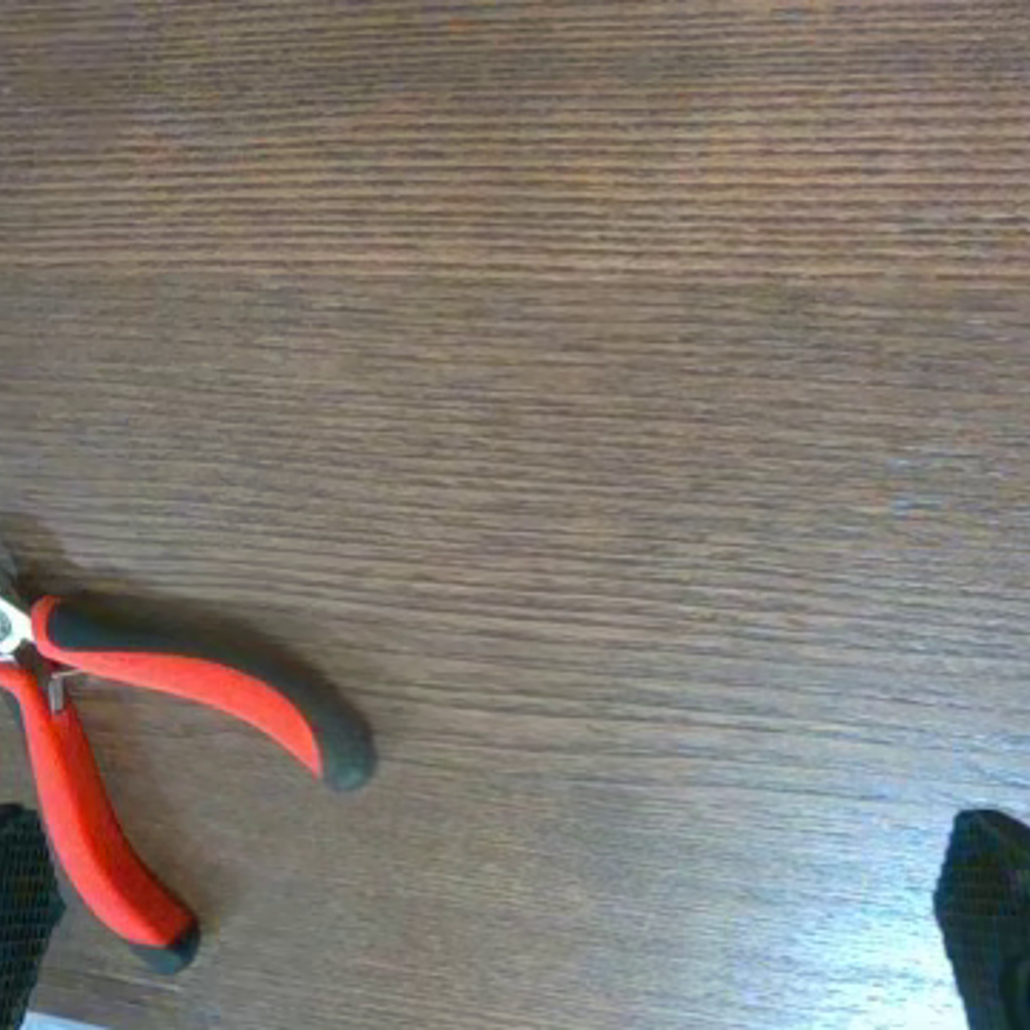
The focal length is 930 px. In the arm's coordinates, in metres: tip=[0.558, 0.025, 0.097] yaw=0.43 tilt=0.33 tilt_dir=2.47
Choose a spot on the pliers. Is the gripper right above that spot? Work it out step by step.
Pliers: pixel (47, 639)
Going straight down, the gripper lands at: (562, 613)
Gap right in the image ~ -0.113 m
Gap up in the image ~ -0.009 m
Image right, in the arm's axes = (cos(yaw), sin(yaw)) = (cos(0.43), sin(0.43)) = (0.909, 0.417)
Image up, in the arm's axes = (-sin(yaw), cos(yaw)) = (-0.417, 0.909)
Move = gap right * image right + gap up * image up = -0.113 * (0.909, 0.417) + (-0.009) * (-0.417, 0.909) = (-0.099, -0.055) m
New position = tip + move = (0.558, 0.025) + (-0.099, -0.055) = (0.459, -0.030) m
Distance to move = sqrt((-0.099)**2 + (-0.055)**2) = 0.113 m
Lined up (within 0.02 m)? 0.113 >= 0.02, so no
